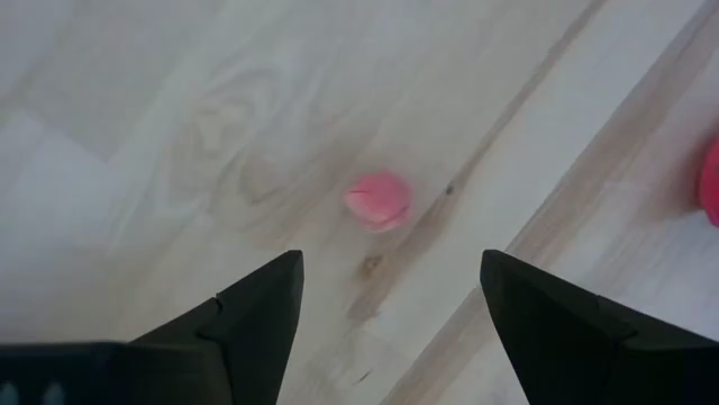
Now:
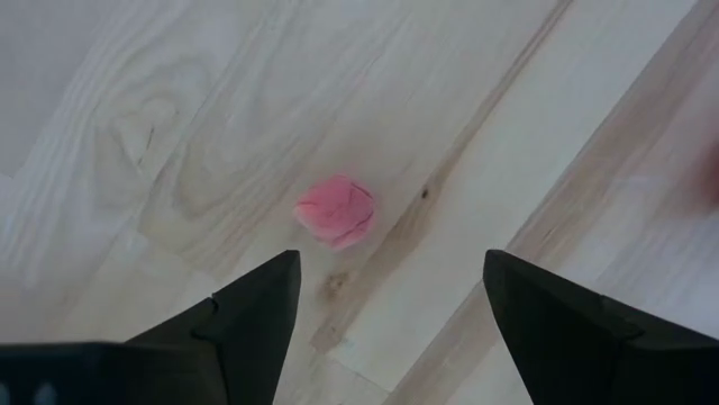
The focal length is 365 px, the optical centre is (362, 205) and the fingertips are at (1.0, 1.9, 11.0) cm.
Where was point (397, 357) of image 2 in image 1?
[421, 330]
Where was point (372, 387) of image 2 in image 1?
[399, 356]
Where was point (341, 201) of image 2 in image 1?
[385, 190]
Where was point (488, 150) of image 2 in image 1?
[503, 155]
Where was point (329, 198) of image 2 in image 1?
[376, 188]
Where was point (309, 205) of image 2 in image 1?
[358, 193]
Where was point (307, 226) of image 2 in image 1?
[355, 211]
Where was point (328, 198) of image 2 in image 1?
[375, 188]
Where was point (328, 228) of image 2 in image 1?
[373, 213]
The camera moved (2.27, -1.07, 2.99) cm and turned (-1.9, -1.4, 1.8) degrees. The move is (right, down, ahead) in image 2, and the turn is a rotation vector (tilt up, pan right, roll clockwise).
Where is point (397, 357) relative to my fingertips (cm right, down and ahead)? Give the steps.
Match in image 1: (421, 330)
Lens distortion: small
Without the rotation = (421, 330) rotated by (1.9, 1.4, -1.8) degrees = (433, 315)
Disparity in y = 315 - 357 = -42 px
Pixels from centre = 315 - 205 = 110 px
Depth = (focal length × move down - pixels from centre × move ahead) / disparity = (365 × (-1.07) - 110 × 2.99) / (-42) = (-390.55 - 328.9) / (-42) = -719.45 / (-42) = 17.1 cm
Right of the camera = (x - centre x) × depth / focal length = (397 - 362) × 17.1 / 365 = 1.6 cm
Down from the camera = (y - centre y) × depth / focal length = (357 - 205) × 17.1 / 365 = 7.1 cm
From the fingertips = (right, down, depth) - fingertips = (1.6, 7.1, 17.1) - (1.0, 1.9, 11.0) = (0.6, 5.2, 6.1) cm
Between the fingers? no
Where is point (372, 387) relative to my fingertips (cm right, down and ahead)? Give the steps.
Match in image 1: (399, 356)
Lens distortion: small
Without the rotation = (399, 356) rotated by (1.9, 1.4, -1.8) degrees = (412, 341)
Disparity in y = 341 - 387 = -46 px
Pixels from centre = 341 - 205 = 136 px
Depth = (focal length × move down - pixels from centre × move ahead) / disparity = (365 × (-1.07) - 136 × 2.99) / (-46) = (-390.55 - 406.64) / (-46) = -797.19 / (-46) = 17.3 cm
Right of the camera = (x - centre x) × depth / focal length = (372 - 362) × 17.3 / 365 = 0.5 cm
Down from the camera = (y - centre y) × depth / focal length = (387 - 205) × 17.3 / 365 = 8.6 cm
From the fingertips = (right, down, depth) - fingertips = (0.5, 8.6, 17.3) - (1.0, 1.9, 11.0) = (-0.5, 6.7, 6.3) cm
Between the fingers? no
